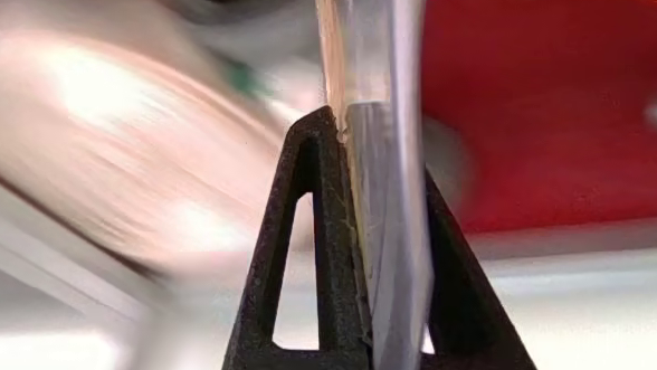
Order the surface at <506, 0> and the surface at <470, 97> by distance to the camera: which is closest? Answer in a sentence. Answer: Of the two, the surface at <506, 0> and the surface at <470, 97>, the one nearest the camera is the surface at <506, 0>.
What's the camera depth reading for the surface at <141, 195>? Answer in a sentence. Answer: The picture puts the surface at <141, 195> at a depth of 53.5 cm.
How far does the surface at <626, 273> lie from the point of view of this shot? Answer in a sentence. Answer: The surface at <626, 273> appears at a camera distance of 46.7 cm.
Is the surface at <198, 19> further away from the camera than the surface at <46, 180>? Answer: no
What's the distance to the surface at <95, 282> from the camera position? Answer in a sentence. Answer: Measured from the camera, the surface at <95, 282> is 56.8 cm away.
